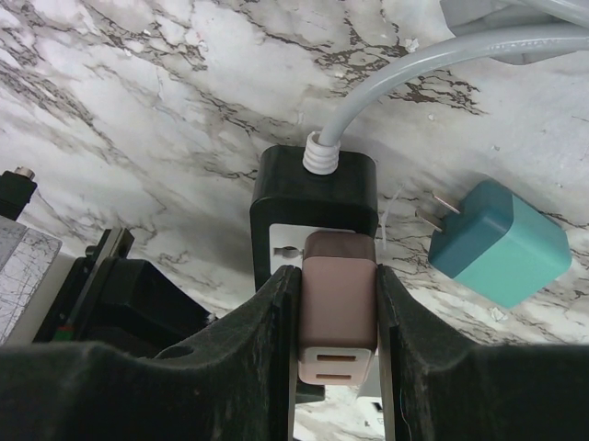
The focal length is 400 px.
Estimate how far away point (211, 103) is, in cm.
19.2
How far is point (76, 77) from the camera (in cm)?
20.7
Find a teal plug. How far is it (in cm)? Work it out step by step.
Position in the image: (498, 247)
Opposite edges: (461, 283), (522, 200)
Apparent span = √((522 − 461)² + (283 − 200)²) = 103 px
Physical span ≈ 4.4 cm
Distance from the camera = focal length × physical span ÷ apparent span = 400 × 4.4 ÷ 103 = 17.1 cm
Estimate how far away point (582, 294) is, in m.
0.195
